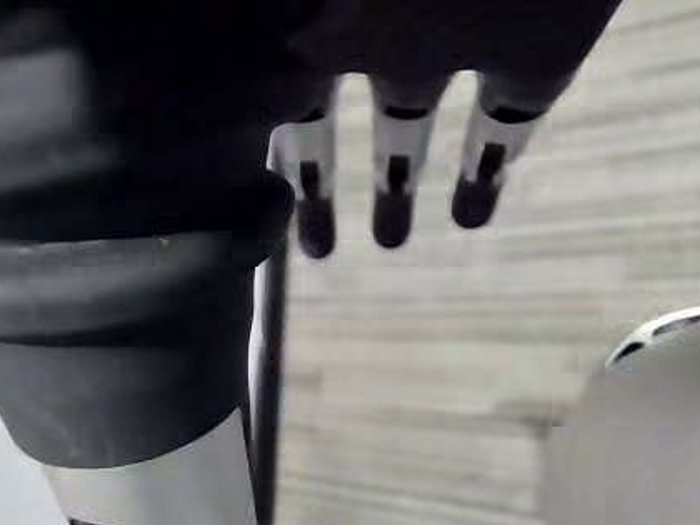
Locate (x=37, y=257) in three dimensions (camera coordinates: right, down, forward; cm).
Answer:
(-3.0, 0.0, 5.0)

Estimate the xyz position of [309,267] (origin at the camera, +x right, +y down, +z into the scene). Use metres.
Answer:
(-0.059, 0.009, 0.736)

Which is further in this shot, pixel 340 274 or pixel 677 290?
pixel 340 274

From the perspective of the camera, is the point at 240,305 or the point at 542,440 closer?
the point at 240,305

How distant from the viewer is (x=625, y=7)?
1.932 feet

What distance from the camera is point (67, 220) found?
49 millimetres

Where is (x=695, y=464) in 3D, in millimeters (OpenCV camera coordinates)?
(119, 69, 162)

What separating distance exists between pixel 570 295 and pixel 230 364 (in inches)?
21.33

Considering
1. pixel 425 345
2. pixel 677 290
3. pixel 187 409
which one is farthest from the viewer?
pixel 425 345

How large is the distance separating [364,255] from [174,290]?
64.0 centimetres

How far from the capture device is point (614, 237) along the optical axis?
534 mm

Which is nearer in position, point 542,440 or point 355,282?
point 542,440

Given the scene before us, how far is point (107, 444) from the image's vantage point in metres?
0.060

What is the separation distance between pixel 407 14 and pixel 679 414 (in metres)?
0.187

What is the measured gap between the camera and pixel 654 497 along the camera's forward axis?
0.169 meters

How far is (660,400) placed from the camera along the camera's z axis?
0.193 m

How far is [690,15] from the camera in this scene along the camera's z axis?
0.551 metres

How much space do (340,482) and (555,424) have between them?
282 millimetres

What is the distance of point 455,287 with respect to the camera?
2.010 feet

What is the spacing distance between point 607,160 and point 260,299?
18.41 inches

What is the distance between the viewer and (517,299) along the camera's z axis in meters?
0.570

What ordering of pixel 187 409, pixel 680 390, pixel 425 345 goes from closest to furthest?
pixel 187 409
pixel 680 390
pixel 425 345
